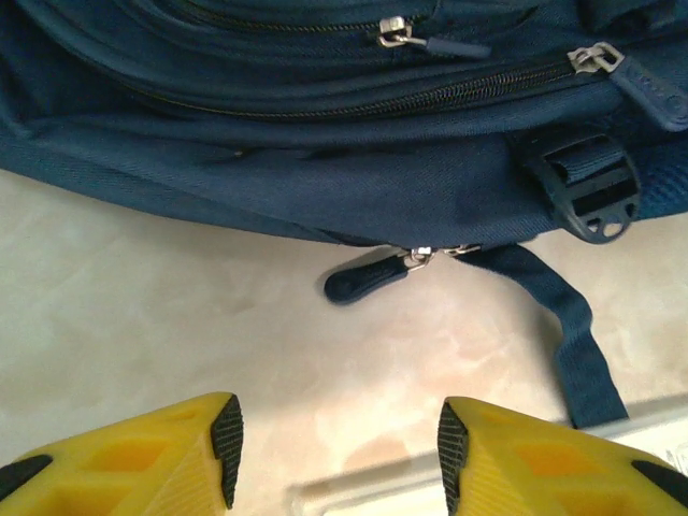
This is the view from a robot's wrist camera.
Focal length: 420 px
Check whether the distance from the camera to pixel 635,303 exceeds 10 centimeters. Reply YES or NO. YES.
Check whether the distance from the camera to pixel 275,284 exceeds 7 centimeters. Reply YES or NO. YES.
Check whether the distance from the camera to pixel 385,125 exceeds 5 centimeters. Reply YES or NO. YES.
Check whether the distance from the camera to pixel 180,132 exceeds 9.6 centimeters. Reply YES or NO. YES.
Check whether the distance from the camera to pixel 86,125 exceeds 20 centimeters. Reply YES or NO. NO.
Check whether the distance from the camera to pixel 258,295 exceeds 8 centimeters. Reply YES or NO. YES.
